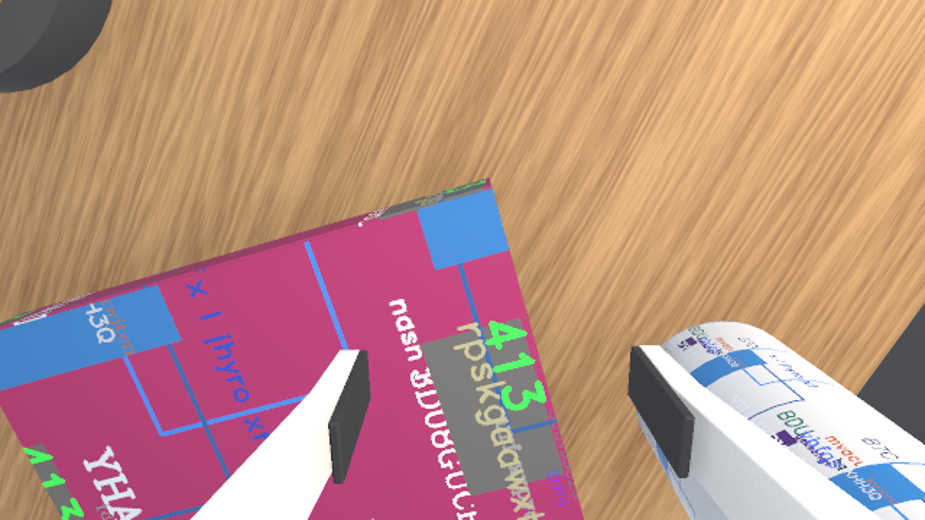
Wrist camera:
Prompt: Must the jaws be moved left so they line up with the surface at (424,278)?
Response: Yes

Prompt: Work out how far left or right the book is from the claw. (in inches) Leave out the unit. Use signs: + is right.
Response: -3.3

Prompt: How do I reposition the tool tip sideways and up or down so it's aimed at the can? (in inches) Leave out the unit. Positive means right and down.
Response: +3.2, +0.4

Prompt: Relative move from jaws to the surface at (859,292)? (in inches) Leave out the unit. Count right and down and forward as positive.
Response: +5.8, -0.1, +2.5

